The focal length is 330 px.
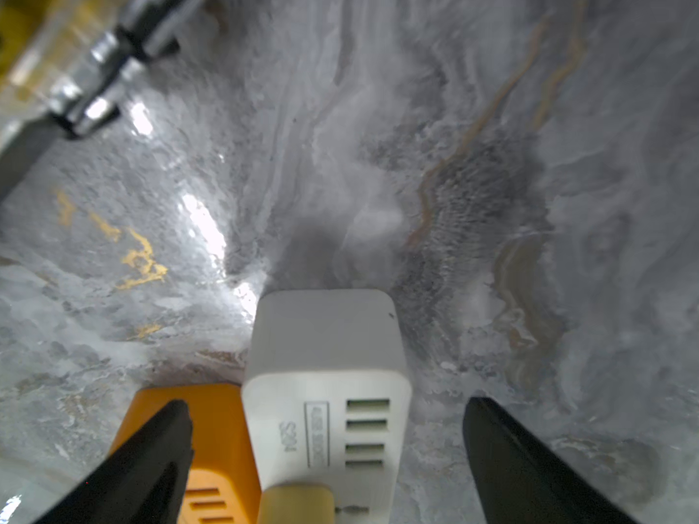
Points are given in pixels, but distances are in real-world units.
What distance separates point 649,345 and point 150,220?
0.19 metres

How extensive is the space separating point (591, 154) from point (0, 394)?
0.762 ft

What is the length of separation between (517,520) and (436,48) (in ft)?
0.34

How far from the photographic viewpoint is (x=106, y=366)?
12.8cm

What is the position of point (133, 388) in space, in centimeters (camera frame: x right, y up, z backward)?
(-9.0, -4.9, -13.6)

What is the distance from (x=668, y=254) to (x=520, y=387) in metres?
0.07

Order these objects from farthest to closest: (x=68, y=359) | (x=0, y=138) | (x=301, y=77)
(x=68, y=359)
(x=301, y=77)
(x=0, y=138)

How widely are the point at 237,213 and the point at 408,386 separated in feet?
0.22

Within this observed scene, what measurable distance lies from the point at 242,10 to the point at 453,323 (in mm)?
114

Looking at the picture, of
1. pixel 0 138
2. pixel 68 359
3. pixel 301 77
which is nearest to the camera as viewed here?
pixel 0 138

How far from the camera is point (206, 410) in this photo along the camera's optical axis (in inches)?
5.04

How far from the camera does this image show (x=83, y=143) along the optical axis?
81mm

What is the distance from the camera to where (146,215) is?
9.4cm

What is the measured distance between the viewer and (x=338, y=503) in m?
0.13

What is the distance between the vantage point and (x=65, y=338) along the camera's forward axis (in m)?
0.12

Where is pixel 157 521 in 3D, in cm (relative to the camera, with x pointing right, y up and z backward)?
(-4.6, -5.8, -8.0)

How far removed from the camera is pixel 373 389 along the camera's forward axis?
0.311ft

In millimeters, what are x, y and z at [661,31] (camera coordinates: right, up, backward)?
(75, 52, -80)

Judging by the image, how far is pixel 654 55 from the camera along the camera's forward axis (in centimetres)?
8.3

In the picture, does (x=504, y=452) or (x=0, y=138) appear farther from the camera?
(x=504, y=452)

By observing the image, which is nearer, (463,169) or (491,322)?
(463,169)

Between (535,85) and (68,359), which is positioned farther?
(68,359)

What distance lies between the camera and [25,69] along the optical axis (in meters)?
0.05
